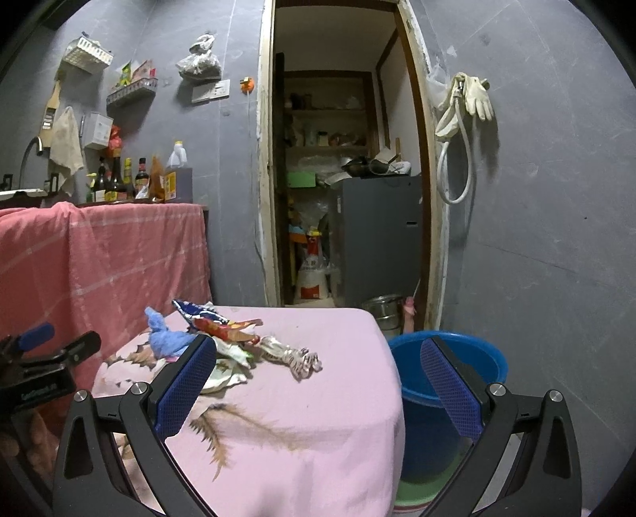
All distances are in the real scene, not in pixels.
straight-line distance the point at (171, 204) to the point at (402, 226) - 116.0 cm
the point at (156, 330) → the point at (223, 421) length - 18.5 cm
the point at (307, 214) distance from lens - 212.6 cm
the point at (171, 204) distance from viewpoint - 59.6 cm
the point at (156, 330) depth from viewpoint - 30.4 cm
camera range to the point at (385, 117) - 181.4 cm
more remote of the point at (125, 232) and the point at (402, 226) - The point at (402, 226)
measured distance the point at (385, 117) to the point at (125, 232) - 214.0 cm
